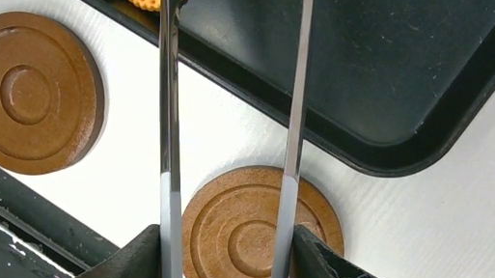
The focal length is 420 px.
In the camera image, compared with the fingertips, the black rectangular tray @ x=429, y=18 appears higher.
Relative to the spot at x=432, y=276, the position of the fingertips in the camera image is higher.
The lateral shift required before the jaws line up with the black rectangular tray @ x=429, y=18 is 11.5 centimeters to the right.
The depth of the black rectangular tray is 23.5 centimeters.
